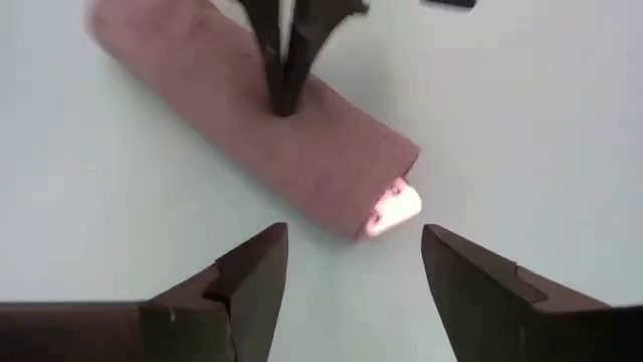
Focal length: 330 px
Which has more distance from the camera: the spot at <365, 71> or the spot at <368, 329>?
The spot at <365, 71>.
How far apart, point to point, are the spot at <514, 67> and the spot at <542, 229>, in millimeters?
~129mm.
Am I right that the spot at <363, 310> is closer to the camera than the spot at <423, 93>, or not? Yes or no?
Yes.
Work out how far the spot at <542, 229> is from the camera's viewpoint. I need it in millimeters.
~221mm.
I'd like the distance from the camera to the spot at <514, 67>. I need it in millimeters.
~258mm.
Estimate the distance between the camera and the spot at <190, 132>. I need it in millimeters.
~231mm.
